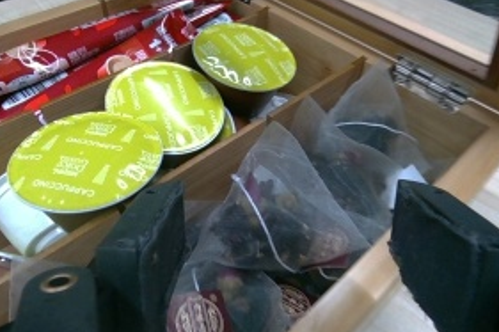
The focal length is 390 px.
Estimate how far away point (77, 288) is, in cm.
6.4
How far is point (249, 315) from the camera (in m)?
0.13
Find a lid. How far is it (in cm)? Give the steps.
Pixel: (87, 160)
Opposite edges: (7, 175), (159, 150)
Size in the image = √((159 - 7)² + (175 - 150)²) = 154 px
Actual size ≈ 5.1 cm
Depth = focal length × actual size / size in the image = 390 × 5.1 / 154 = 12.9 cm
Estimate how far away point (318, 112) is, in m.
0.15
